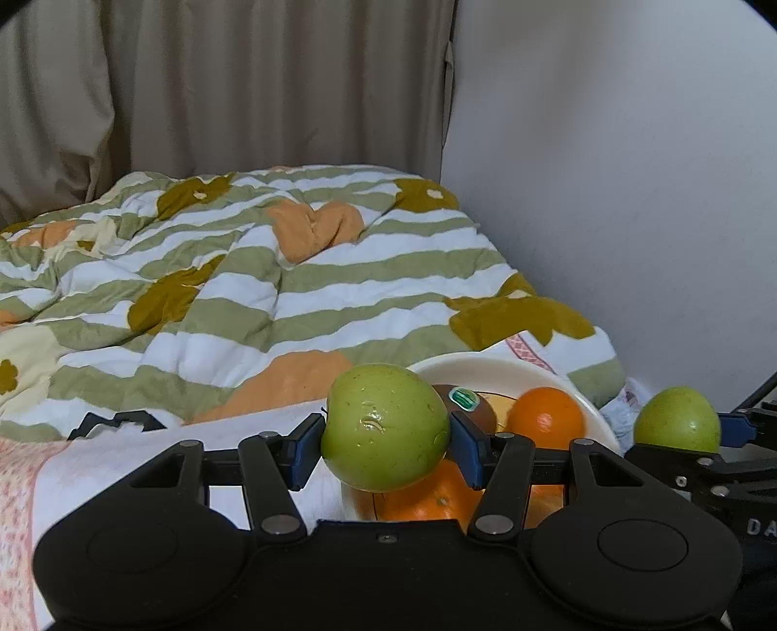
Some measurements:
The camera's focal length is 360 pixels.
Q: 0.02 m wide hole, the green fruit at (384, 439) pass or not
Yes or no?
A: No
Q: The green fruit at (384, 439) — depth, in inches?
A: About 4.9 in
